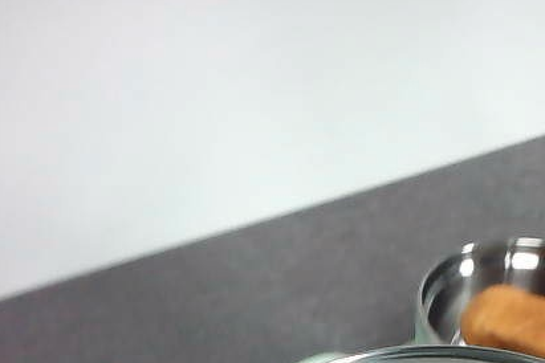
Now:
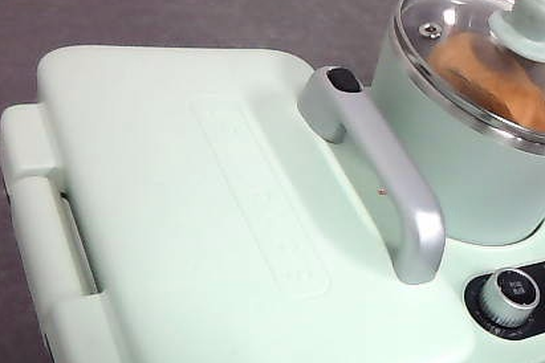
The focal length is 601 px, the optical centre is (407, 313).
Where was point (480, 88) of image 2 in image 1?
[518, 345]
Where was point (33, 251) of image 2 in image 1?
out of view
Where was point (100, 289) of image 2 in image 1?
out of view
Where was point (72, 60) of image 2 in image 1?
out of view
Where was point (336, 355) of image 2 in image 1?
out of view
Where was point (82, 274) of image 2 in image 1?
out of view
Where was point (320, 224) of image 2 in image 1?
out of view
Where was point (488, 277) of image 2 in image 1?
out of view
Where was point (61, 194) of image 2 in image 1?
out of view
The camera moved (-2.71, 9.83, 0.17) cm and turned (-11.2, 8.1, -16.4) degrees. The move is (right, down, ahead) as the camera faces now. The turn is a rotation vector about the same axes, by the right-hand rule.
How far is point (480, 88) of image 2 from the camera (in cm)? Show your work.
In image 1: (518, 345)
Lens distortion: small
Corrected for the turn = (518, 345) rotated by (11.2, -8.1, 16.4) degrees = (436, 247)
Disparity in y = 247 - 88 = 159 px
Pixels from centre = 247 - 313 = -66 px
Depth = (focal length * move down - pixels from centre * move ahead) / disparity = (601 * 9.83 - (-66) * 0.17) / 159 = (5907.83 - (-11.22)) / 159 = 5919.05 / 159 = 37.2 cm
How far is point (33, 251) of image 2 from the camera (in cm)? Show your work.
In image 1: out of view, so can't triangulate
Depth: about 28.0 cm
